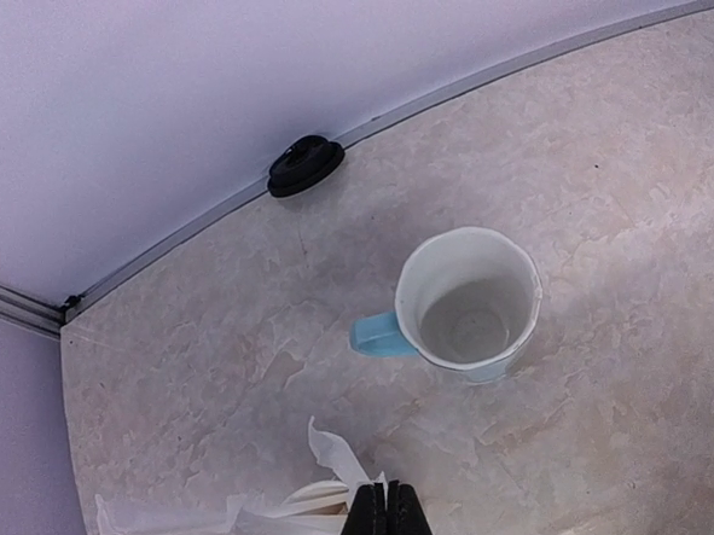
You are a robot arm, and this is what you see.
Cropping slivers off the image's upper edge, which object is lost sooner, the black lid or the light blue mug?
the black lid
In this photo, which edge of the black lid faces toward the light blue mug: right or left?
right
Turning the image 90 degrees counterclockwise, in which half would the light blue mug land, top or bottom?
top
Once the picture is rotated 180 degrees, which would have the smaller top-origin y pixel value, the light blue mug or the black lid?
the light blue mug
